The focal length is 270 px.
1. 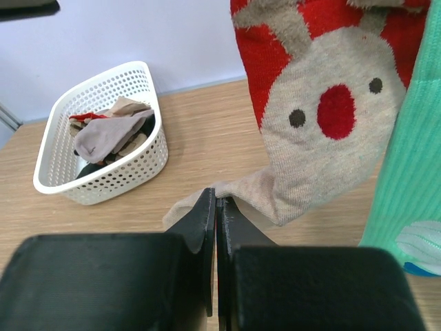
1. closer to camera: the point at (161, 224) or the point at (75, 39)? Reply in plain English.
The point at (161, 224), it seems.
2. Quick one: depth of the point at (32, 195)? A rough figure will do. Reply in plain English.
Roughly 56 centimetres from the viewpoint.
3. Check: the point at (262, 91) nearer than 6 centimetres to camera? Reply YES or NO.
NO
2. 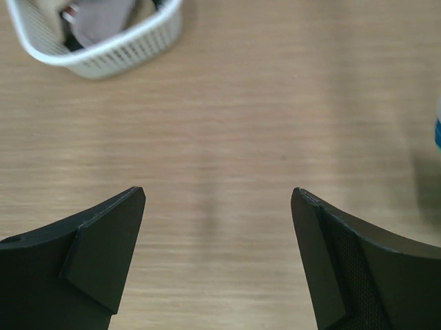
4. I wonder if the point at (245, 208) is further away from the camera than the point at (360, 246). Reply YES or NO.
YES
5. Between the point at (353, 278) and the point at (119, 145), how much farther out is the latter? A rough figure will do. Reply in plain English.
It's 32 centimetres farther away.
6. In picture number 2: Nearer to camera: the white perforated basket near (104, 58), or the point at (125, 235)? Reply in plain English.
That would be the point at (125, 235).
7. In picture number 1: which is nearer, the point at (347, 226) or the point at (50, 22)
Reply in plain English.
The point at (347, 226) is closer.
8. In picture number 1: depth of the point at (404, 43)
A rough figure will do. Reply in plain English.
The camera is 10 centimetres from the point at (404, 43).
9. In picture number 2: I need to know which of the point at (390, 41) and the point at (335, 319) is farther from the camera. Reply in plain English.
The more distant is the point at (390, 41).
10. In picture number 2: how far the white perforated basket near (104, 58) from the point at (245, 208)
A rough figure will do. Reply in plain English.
Just about 28 centimetres.
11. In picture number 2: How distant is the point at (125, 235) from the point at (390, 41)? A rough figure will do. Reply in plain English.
Best guess: 46 centimetres.
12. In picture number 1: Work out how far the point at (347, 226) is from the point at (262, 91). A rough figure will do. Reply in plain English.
Around 30 centimetres.
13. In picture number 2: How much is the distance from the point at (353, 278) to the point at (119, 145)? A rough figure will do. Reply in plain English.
They're about 38 centimetres apart.
